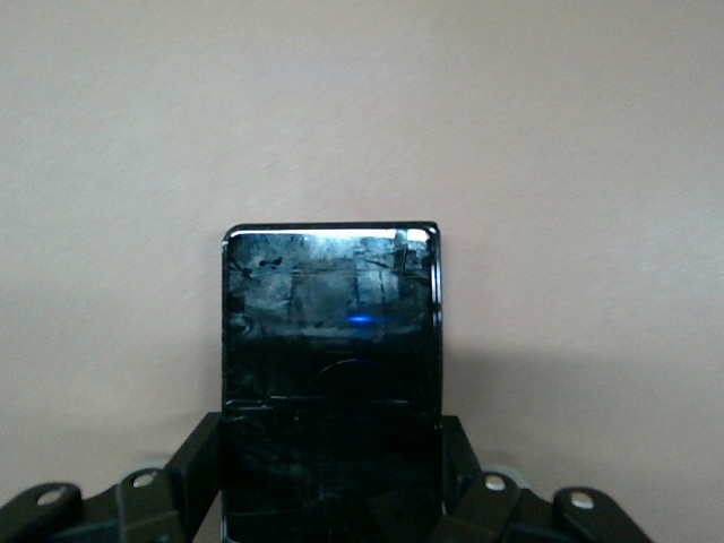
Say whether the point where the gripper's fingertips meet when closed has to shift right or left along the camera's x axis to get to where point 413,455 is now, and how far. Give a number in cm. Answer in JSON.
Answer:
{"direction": "right", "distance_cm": 2.7}

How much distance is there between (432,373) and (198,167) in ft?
0.360

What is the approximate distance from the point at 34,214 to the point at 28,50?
2.31 inches

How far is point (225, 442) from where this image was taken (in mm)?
148

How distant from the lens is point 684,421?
16.0 cm

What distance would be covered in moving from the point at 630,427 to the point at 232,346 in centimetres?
14.6

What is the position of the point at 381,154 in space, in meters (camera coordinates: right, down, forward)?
(0.006, -0.043, 0.158)

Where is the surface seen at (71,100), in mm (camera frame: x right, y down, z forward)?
(-105, -62, 155)

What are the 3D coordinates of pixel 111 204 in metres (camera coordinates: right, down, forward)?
(-0.090, -0.025, 0.155)

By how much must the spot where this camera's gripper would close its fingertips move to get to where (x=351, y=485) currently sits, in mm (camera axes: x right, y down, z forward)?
(6, 12, -16)

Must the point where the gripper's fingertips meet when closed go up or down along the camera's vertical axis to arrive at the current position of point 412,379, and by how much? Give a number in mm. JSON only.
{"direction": "up", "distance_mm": 24}

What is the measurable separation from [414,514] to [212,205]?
0.128 meters

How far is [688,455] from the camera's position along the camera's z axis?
0.159m

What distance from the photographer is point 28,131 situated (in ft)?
0.506

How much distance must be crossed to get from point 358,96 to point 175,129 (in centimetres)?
6.6

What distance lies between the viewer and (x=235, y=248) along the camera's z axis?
5.95 inches

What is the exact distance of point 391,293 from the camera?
150mm

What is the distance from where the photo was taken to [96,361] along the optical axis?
0.153m

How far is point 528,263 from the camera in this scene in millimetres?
159

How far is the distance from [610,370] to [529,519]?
80mm

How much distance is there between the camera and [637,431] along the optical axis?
0.522 feet

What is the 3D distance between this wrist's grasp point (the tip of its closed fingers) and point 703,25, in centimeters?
20.6
